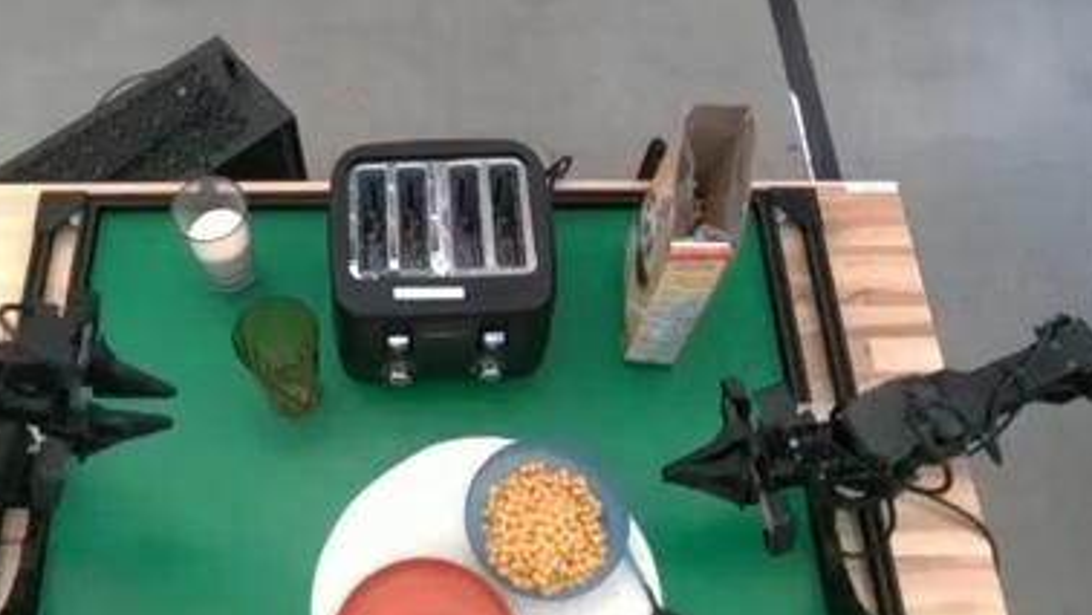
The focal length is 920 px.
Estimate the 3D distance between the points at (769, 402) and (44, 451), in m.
0.611
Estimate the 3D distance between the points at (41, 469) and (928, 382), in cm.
77.1
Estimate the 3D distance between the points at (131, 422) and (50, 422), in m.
0.063
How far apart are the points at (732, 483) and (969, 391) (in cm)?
23.2
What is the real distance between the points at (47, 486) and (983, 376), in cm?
83.3
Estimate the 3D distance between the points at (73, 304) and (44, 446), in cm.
14.0
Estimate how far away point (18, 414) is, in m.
0.730
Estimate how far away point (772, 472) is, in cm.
84.8
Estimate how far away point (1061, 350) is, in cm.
88.2
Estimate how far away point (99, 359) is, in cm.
75.7
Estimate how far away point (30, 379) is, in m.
0.698
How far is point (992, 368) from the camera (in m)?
0.870
